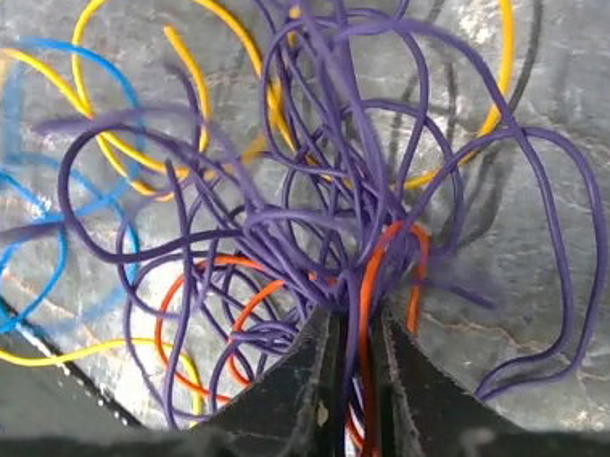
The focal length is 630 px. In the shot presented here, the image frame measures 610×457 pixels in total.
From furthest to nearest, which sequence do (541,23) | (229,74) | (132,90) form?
(132,90) → (229,74) → (541,23)

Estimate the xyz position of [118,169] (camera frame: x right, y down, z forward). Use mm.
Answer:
(-58, -18, 203)

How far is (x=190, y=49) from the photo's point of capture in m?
0.176

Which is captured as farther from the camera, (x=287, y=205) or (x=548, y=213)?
(x=287, y=205)

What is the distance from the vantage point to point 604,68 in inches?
4.75

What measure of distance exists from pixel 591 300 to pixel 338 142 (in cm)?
6.6

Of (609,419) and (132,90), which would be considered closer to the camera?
(609,419)

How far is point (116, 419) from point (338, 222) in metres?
0.137

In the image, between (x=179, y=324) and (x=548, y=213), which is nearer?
(x=548, y=213)

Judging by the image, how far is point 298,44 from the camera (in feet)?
0.506

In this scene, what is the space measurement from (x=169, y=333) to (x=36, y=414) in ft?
0.301

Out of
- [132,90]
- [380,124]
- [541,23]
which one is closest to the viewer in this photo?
[541,23]

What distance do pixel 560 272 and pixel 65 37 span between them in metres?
0.162

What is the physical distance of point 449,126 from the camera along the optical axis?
0.141 metres

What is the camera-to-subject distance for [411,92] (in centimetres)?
14.4

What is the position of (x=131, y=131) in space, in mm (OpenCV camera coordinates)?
(-50, -28, 190)

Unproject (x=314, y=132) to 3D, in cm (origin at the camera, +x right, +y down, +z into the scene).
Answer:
(0.3, -2.3, 15.4)

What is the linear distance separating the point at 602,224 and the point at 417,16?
0.061 meters

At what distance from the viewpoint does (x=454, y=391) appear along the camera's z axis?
92 millimetres

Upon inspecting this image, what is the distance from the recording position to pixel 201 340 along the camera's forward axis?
20.0cm

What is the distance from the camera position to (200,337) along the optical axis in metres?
0.200

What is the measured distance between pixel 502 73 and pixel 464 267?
45 mm

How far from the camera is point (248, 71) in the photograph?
0.549 ft
